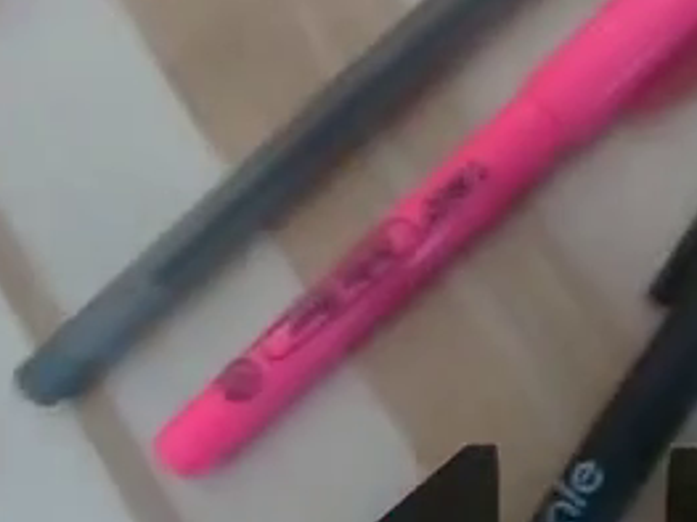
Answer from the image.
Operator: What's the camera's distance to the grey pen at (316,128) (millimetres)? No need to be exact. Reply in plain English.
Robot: The depth of the grey pen at (316,128) is 135 mm.
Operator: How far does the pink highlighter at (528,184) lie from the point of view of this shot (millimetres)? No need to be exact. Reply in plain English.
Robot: The scene depth at the pink highlighter at (528,184) is 120 mm.
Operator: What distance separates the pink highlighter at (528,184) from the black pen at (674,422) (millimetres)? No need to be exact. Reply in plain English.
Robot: The pink highlighter at (528,184) and the black pen at (674,422) sit about 39 mm from each other.
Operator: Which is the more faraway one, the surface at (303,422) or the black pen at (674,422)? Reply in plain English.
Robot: Of the surface at (303,422) and the black pen at (674,422), the more remote from the camera is the surface at (303,422).
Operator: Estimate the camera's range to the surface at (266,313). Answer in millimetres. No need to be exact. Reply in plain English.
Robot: Judging by eye, the surface at (266,313) is 136 mm from the camera.
